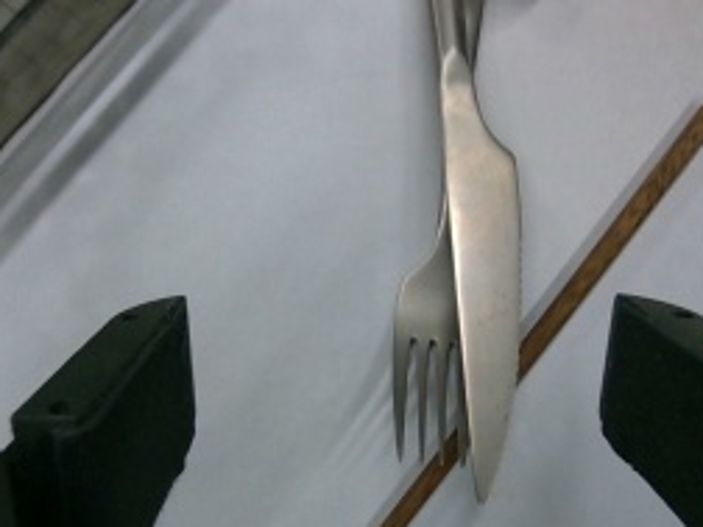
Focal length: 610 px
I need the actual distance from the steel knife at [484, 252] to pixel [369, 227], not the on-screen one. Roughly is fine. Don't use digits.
thirty-eight millimetres

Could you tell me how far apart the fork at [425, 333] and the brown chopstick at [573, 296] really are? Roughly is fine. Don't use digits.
forty-seven millimetres

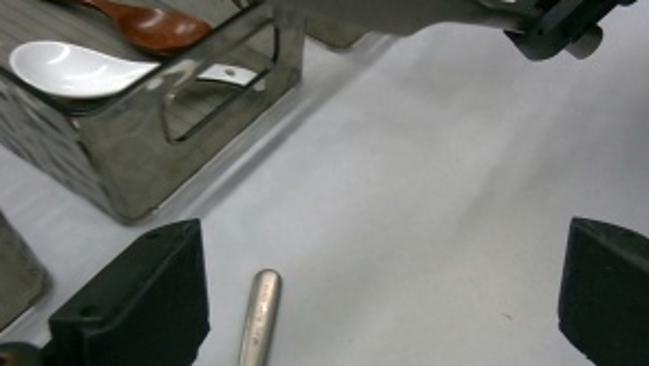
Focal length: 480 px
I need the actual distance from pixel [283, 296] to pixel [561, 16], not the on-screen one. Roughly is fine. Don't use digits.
one hundred seventy-eight millimetres

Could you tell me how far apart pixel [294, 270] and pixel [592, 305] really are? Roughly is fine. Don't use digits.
one hundred sixty-two millimetres

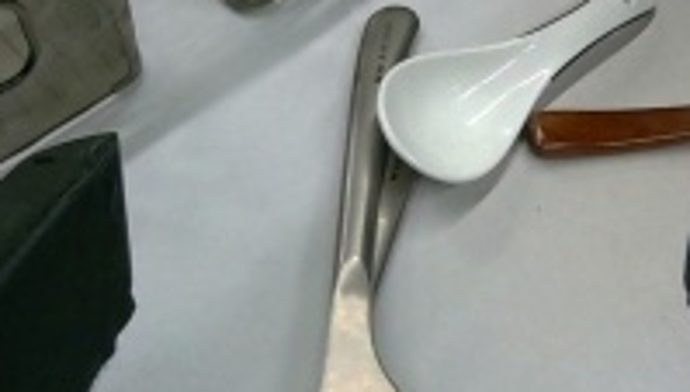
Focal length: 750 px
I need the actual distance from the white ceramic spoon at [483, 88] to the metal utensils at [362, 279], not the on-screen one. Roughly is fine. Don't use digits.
seventy-seven millimetres

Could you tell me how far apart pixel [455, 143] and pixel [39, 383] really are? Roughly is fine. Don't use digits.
one hundred seventy millimetres

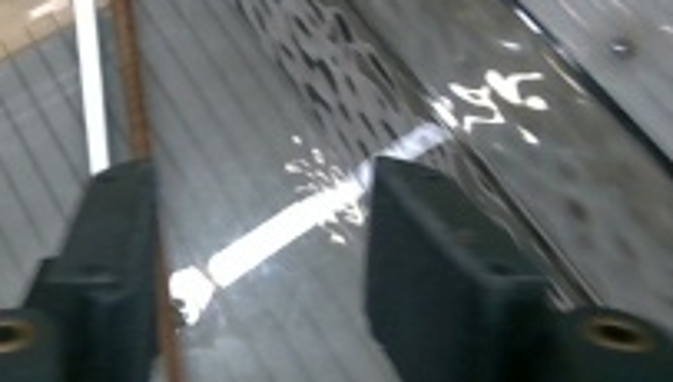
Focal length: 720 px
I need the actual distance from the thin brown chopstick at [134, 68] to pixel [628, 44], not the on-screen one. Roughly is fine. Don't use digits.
one hundred seventy-seven millimetres

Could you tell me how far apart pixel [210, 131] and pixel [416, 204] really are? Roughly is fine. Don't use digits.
one hundred sixty-one millimetres

